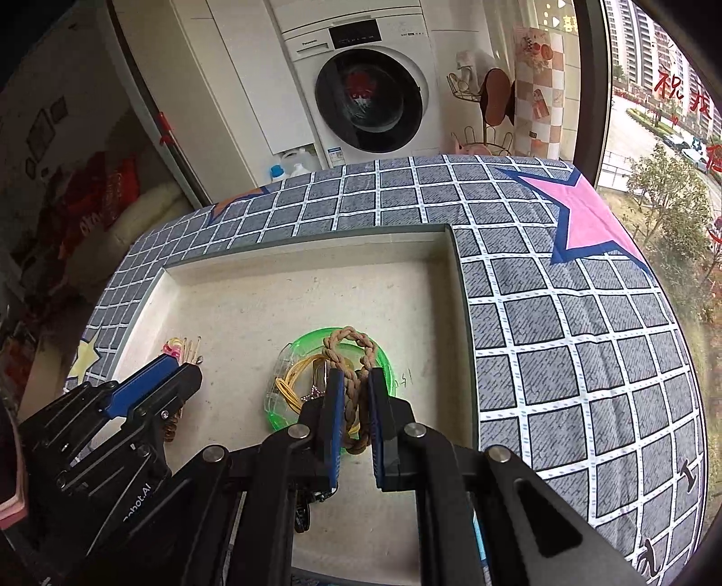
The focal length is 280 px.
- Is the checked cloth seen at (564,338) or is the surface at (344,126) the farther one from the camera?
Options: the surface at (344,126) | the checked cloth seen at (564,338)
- the surface at (344,126)
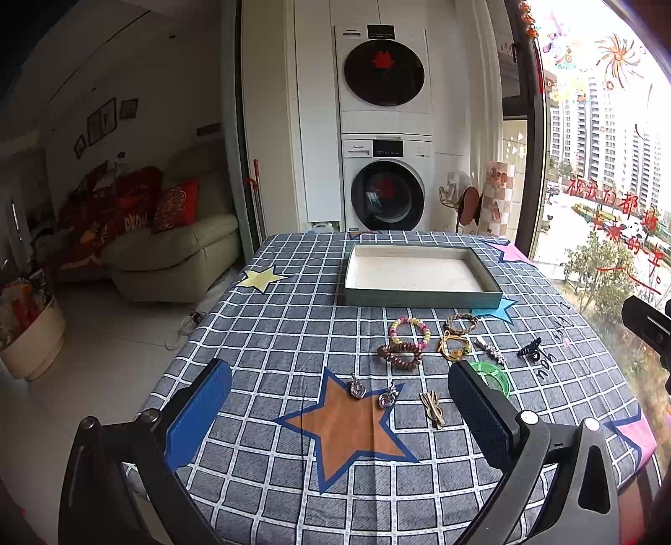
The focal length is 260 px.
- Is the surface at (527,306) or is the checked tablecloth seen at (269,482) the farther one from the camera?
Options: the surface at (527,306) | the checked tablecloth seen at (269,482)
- the surface at (527,306)
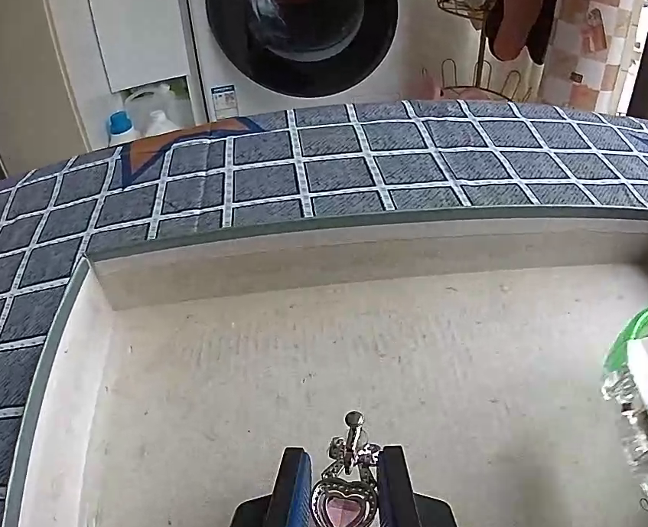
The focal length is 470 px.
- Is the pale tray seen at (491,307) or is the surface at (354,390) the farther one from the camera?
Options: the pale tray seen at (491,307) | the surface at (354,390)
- the pale tray seen at (491,307)
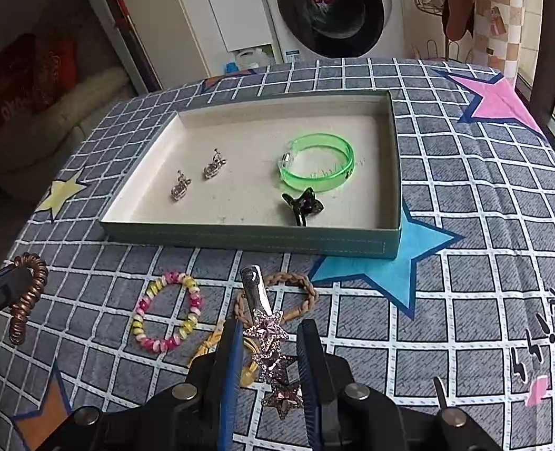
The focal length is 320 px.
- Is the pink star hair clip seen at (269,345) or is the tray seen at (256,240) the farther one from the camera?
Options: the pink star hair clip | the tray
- the tray
